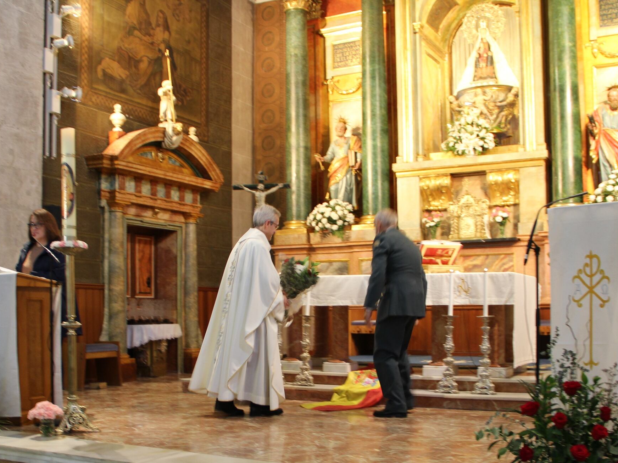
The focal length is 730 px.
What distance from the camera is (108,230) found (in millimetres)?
9644

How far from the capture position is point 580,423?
3310mm

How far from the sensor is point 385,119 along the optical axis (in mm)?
11238

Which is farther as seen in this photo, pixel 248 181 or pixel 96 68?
pixel 248 181

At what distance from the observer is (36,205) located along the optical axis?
8.55m

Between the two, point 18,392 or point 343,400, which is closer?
point 18,392

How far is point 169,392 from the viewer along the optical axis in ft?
25.8

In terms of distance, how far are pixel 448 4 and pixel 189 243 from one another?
5.52 meters

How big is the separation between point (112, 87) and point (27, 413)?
18.9 ft

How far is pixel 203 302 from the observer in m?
11.7

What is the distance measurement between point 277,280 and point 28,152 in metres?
4.25

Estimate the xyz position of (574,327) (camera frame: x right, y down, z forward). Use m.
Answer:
(1.52, 0.55, 4.15)

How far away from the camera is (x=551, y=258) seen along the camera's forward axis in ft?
14.1

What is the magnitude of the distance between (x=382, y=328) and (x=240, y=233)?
7.03 metres

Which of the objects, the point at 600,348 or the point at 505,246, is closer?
the point at 600,348

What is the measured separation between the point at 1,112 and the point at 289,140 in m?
4.74

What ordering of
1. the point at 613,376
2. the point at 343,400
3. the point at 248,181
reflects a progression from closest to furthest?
the point at 613,376, the point at 343,400, the point at 248,181

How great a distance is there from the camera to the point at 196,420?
560 cm

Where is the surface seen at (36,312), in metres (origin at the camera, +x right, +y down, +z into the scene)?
(-2.03, 0.61, 5.48)

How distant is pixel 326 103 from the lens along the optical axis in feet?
41.2

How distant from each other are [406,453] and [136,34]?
808 centimetres

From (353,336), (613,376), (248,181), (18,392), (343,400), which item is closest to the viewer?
(613,376)

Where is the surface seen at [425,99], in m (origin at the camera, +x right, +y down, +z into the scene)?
(1.78, -2.02, 11.12)
